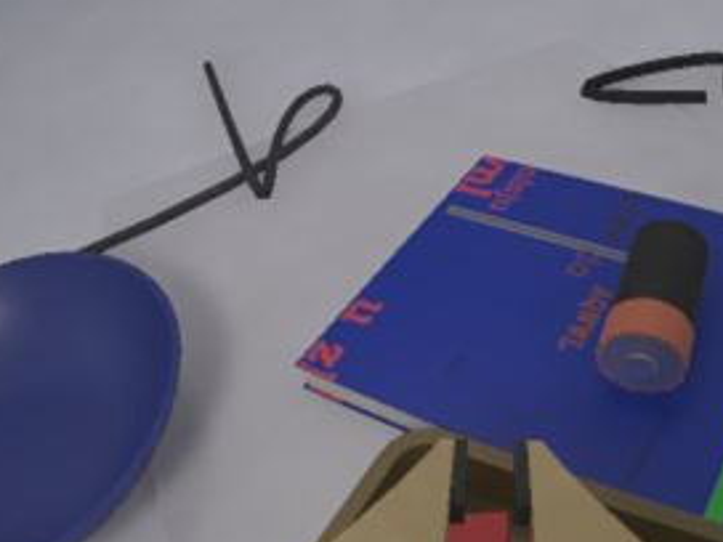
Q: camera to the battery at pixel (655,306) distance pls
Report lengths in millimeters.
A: 215 millimeters
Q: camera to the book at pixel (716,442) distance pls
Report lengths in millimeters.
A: 207 millimeters
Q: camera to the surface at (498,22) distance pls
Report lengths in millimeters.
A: 449 millimeters
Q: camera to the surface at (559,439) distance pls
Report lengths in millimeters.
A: 221 millimeters
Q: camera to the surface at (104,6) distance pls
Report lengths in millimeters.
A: 599 millimeters
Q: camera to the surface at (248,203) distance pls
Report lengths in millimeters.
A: 357 millimeters
